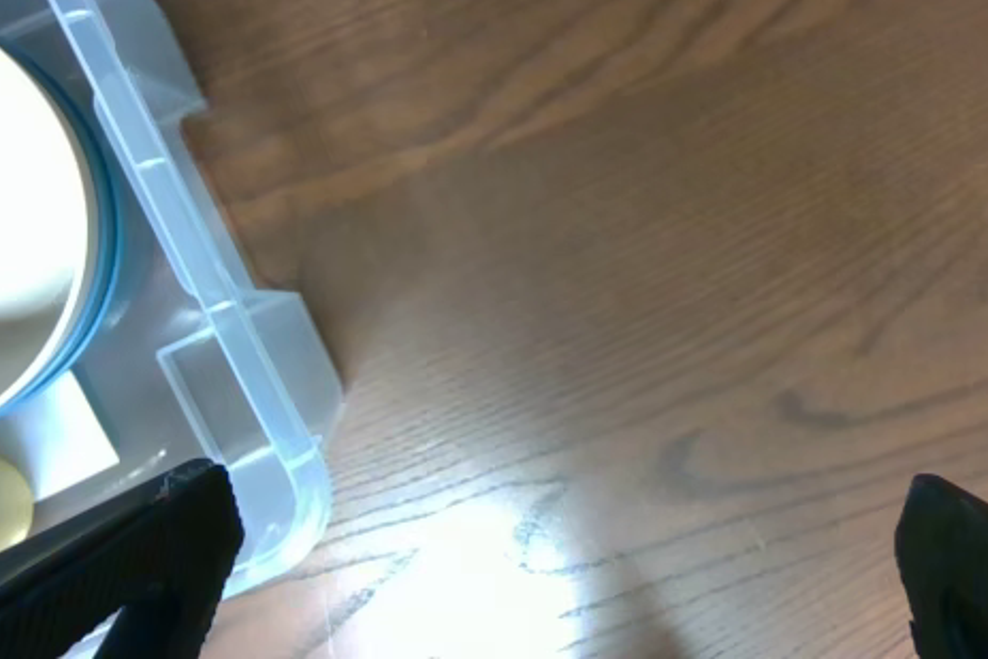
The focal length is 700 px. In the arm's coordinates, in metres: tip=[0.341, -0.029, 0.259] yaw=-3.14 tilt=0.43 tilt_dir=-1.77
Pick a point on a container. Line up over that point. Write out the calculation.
Container: at (205, 374)
Where the gripper would land: (512, 332)
Error right in the image ≈ -0.152 m
Error up in the image ≈ -0.021 m
Image right, in the arm's axes = (cos(yaw), sin(yaw)) = (cos(-3.14), sin(-3.14)) = (-1.000, -0.002)
Image up, in the arm's axes = (-sin(yaw), cos(yaw)) = (0.002, -1.000)
Move = error right * image right + error up * image up = -0.152 * (-1.000, -0.002) + (-0.021) * (0.002, -1.000) = (0.152, 0.021) m
Target = tip + move = (0.341, -0.029) + (0.152, 0.021) = (0.493, -0.008) m
Length of the move = sqrt(0.152^2 + 0.021^2) = 0.153 m
Lined up before moving (within 0.02 m)? 0.153 >= 0.02, so no
